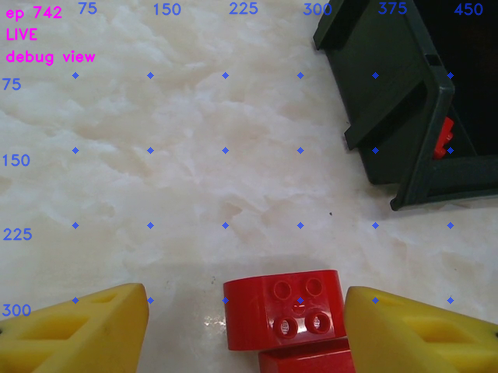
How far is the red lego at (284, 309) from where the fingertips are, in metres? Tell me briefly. From the fingertips, the distance to the red lego at (284, 309) comes to 0.055 metres.
